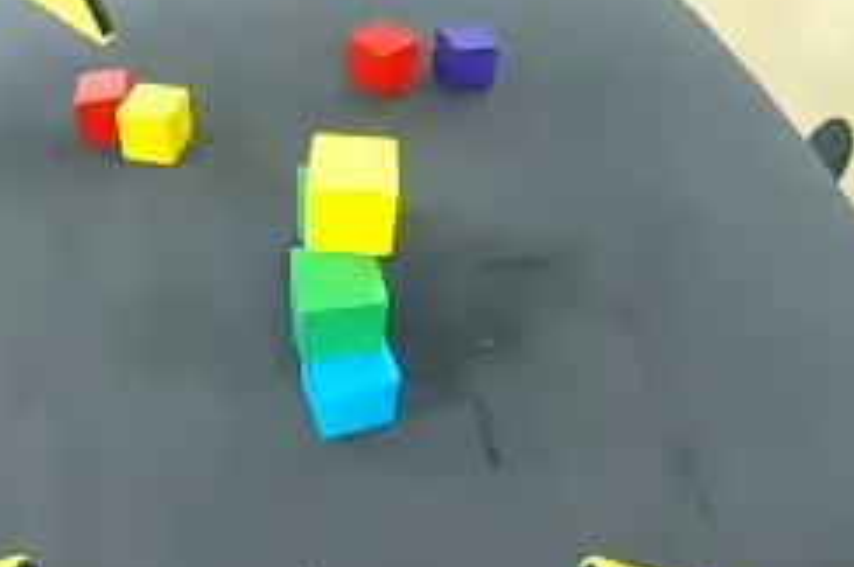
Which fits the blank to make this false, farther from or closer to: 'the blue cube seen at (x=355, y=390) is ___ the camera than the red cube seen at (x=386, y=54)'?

Farther from.

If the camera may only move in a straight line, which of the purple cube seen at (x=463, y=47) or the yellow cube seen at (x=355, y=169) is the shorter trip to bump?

The yellow cube.

